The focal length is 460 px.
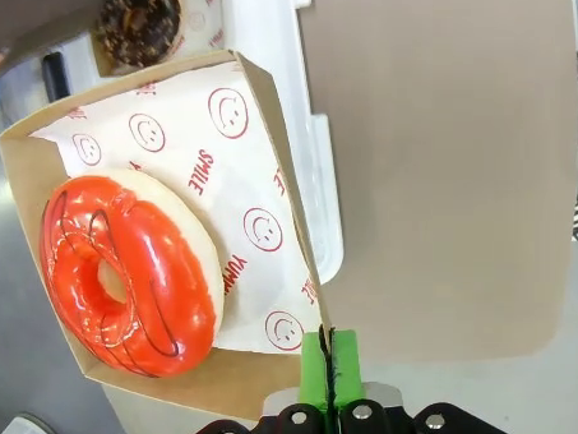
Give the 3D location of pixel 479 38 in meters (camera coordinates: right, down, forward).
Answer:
(0.172, -0.162, 0.375)

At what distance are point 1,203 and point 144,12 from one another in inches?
70.47

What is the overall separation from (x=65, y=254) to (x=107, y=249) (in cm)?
2.7

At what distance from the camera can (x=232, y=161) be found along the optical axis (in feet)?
0.519

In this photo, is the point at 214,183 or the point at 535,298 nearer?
the point at 214,183

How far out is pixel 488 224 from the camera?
1.457ft

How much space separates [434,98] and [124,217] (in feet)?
1.109

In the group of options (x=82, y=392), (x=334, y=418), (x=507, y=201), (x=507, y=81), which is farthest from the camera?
(x=82, y=392)

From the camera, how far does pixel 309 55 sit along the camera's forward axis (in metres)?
0.415

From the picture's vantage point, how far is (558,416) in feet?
4.695

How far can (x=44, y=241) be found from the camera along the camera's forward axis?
0.174 m

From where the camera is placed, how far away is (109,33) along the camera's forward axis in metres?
0.404

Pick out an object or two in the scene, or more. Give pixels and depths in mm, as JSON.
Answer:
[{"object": "red donut", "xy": [130, 276], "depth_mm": 155}]

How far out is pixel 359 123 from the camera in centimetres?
43.1

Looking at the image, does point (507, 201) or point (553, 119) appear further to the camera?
point (507, 201)

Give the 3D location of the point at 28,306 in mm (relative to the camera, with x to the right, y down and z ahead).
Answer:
(-1291, 440, 2016)

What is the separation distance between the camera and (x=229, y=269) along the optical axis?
17.6 cm

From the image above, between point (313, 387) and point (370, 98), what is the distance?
0.346 m
